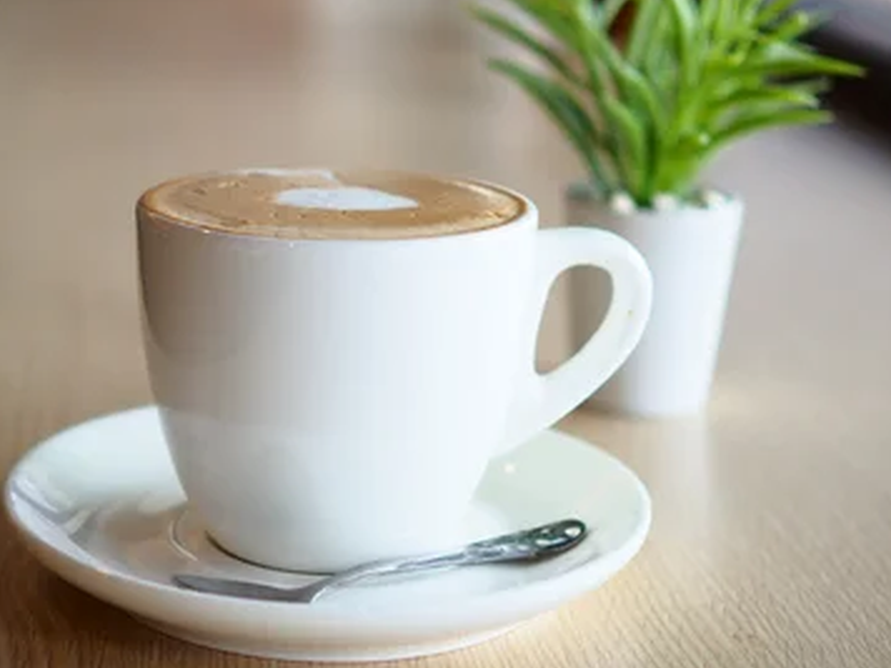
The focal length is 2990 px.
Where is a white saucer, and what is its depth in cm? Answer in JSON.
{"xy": [156, 539], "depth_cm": 72.9}
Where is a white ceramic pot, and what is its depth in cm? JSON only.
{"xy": [674, 306], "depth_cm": 87.4}
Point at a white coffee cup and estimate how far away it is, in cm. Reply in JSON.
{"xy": [364, 374], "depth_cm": 67.9}
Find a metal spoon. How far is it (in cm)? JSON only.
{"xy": [404, 566], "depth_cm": 69.0}
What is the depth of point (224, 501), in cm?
70.5
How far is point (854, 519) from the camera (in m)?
0.787
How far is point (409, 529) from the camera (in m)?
0.702
